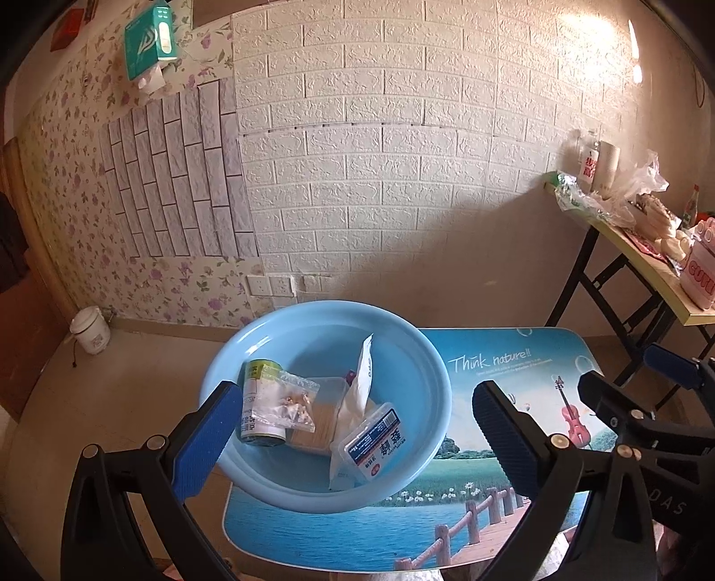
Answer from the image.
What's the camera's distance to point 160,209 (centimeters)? 74.5 cm
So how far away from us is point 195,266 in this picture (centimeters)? 89.7 cm
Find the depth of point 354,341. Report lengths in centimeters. 35.6 cm
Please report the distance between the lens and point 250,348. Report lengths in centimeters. 31.1 cm
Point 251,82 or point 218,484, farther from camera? Point 218,484
